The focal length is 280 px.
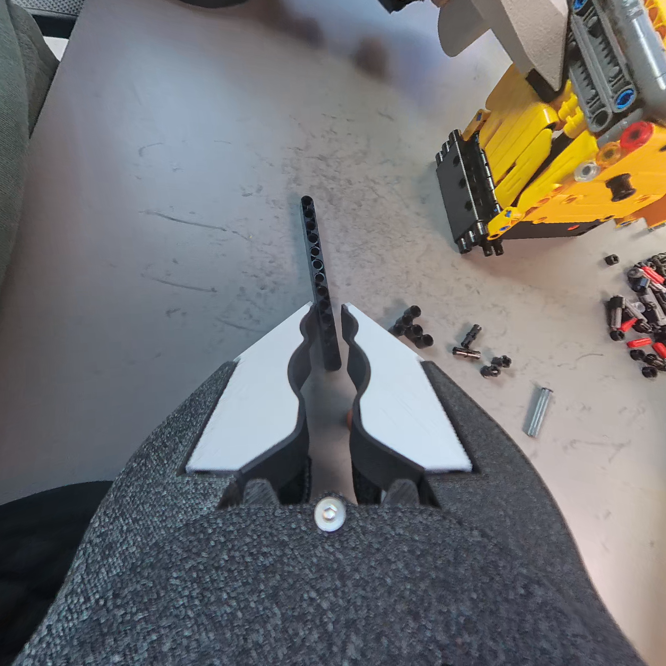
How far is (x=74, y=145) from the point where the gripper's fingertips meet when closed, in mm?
168

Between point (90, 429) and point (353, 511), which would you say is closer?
point (353, 511)

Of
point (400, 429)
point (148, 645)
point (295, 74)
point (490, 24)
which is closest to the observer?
point (148, 645)

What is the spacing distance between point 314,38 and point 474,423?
0.907 feet

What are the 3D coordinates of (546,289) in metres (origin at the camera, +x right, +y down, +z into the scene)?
(0.146, -0.030, 0.191)

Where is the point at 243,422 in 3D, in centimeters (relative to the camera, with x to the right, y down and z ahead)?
(-2.4, 2.3, 7.3)

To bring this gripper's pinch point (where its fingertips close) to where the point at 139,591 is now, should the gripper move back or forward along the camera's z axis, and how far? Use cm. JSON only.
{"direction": "back", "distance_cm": 11.0}

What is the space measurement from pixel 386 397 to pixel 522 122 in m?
0.150

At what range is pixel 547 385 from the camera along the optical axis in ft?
0.572

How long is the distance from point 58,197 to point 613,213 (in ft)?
0.994

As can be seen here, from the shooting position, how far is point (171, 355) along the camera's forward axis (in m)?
0.139

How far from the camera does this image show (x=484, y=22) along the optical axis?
12.7 cm

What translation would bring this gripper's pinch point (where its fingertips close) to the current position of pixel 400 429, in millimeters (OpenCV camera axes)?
(17, 39, -81)

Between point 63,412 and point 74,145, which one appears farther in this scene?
point 74,145

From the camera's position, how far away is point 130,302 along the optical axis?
0.141 metres

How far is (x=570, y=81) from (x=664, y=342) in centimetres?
18.9

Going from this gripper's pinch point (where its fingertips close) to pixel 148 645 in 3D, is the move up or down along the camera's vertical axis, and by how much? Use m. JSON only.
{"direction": "down", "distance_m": 0.057}

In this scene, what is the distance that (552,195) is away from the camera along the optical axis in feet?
0.437

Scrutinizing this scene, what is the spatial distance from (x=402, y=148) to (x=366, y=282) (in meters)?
0.107

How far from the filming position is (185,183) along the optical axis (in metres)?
0.161

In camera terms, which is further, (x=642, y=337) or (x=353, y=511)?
(x=642, y=337)

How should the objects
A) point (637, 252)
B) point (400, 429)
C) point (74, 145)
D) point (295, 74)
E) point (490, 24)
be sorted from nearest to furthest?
point (400, 429)
point (490, 24)
point (74, 145)
point (295, 74)
point (637, 252)

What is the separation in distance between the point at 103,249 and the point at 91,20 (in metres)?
0.156

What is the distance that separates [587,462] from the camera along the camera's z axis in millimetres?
167

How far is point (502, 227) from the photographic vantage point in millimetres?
159

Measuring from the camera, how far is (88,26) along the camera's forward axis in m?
0.172

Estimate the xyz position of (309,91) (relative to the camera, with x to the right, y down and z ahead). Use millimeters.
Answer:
(-16, -166, 192)
